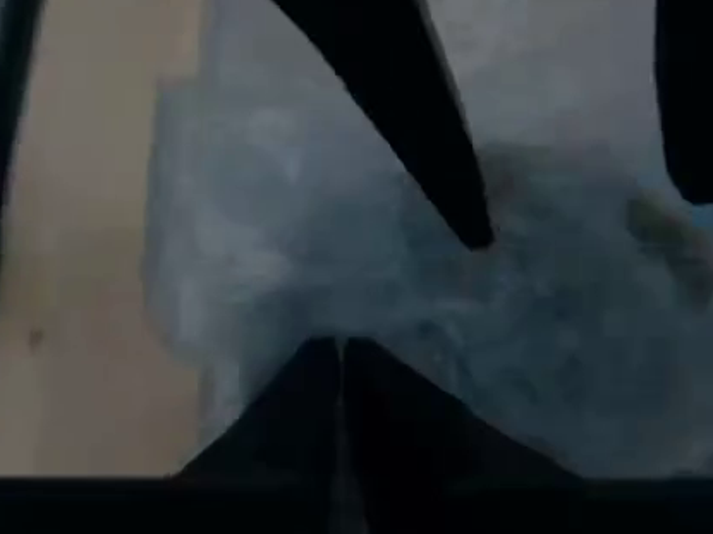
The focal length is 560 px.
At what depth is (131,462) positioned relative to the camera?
0.684 ft

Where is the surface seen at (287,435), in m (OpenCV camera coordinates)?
(-0.008, 0.020, 0.066)

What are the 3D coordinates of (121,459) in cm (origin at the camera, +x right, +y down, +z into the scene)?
(-9.2, 7.6, 20.8)

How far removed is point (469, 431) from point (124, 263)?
200mm

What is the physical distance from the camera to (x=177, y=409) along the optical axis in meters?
0.216

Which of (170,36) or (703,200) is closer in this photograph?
(703,200)

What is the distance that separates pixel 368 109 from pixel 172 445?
0.181 metres

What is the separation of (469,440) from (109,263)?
0.672 ft

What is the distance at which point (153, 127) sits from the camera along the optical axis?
0.827ft

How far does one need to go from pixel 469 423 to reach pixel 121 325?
18.9 cm

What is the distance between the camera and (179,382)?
0.718 ft

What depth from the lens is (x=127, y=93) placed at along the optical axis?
0.258 m

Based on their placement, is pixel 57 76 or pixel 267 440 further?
pixel 57 76

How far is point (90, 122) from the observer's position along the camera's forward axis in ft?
0.825

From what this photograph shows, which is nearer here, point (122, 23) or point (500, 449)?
point (500, 449)

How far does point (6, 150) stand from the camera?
240 mm

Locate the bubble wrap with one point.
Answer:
[306, 304]

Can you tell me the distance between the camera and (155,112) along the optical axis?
0.834ft
